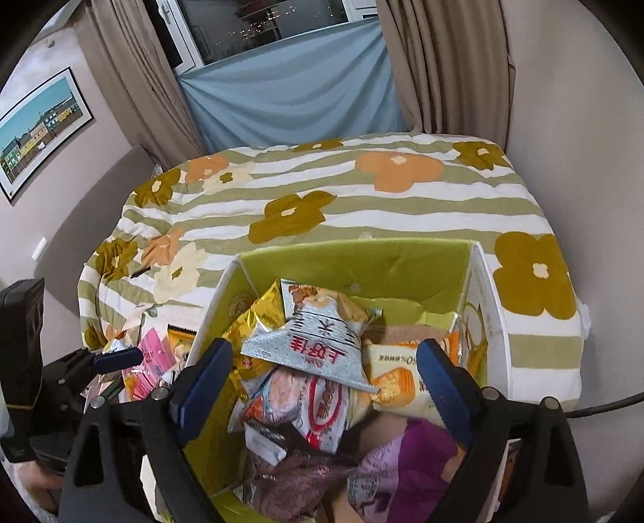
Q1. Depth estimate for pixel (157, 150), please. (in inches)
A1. approximately 47.2 inches

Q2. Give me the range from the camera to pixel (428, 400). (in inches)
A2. approximately 7.0 inches

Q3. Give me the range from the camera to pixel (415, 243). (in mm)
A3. approximately 207 millimetres

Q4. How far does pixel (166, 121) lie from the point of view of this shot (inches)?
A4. approximately 40.2 inches

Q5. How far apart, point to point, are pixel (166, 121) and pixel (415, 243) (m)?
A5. approximately 1.567 metres

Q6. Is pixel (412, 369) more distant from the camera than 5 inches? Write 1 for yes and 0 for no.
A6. 1

